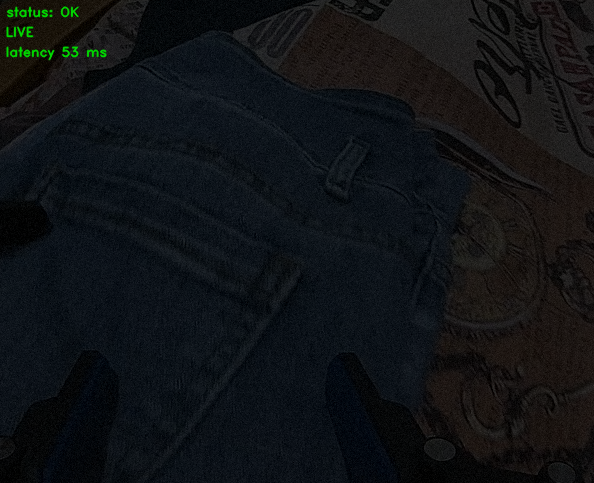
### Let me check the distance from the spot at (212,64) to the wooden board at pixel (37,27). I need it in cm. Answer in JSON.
{"estimate_cm": 56.9}

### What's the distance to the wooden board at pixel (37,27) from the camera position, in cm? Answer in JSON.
{"estimate_cm": 57.9}

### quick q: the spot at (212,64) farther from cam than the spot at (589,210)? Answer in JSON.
{"estimate": false}

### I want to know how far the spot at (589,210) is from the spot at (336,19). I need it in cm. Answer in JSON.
{"estimate_cm": 24.2}

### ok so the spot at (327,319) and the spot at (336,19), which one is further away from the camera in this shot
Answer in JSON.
{"estimate": "spot at (336,19)"}

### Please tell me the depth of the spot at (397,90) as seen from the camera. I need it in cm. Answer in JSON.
{"estimate_cm": 30.1}

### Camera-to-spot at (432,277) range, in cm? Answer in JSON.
{"estimate_cm": 17.3}

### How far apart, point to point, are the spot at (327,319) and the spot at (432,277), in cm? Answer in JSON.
{"estimate_cm": 6.1}

